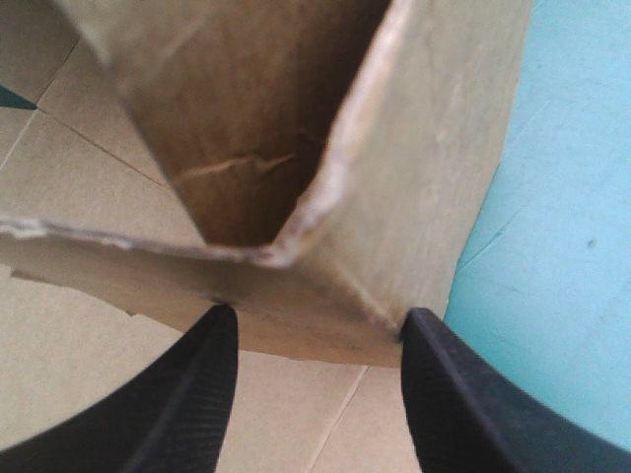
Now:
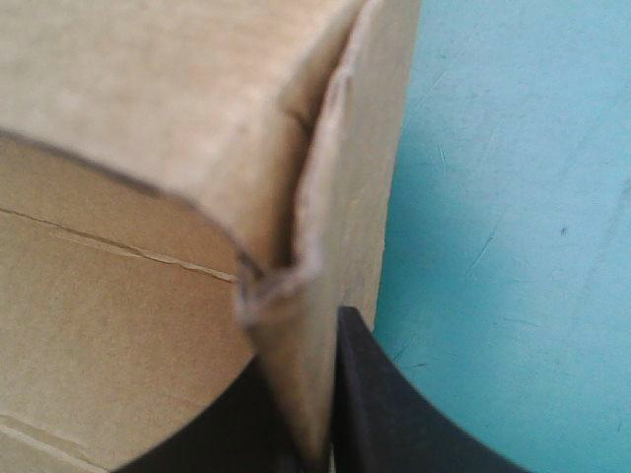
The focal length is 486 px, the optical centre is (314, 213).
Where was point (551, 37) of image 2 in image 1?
[617, 29]
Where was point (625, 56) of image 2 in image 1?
out of view
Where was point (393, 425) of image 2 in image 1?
on the gripper
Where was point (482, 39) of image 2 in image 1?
[539, 17]
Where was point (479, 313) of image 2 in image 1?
[458, 313]
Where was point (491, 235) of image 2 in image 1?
[495, 225]
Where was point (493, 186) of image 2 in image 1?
[512, 172]
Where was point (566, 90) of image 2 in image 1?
[622, 86]
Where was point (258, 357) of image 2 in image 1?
on the gripper
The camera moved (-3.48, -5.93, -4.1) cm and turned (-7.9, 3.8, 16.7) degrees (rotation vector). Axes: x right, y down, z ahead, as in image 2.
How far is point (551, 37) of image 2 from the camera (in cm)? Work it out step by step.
Same point in image 1: (617, 29)
Lens distortion: small
Without the rotation = (617, 29) rotated by (7.9, -3.8, -16.7) degrees = (518, -124)
Parallax in y = -124 - 37 = -161 px
Pixels from centre = -124 - 213 = -337 px
Depth = (focal length * move down - pixels from centre * move ahead) / parallax = (486 * (-5.93) - (-337) * (-4.1)) / (-161) = (-2881.98 - 1381.7) / (-161) = -4263.68 / (-161) = 26.5 cm
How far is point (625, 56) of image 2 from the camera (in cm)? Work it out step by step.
Same point in image 1: out of view, so can't triangulate
Depth by eye ≈ 25.6 cm
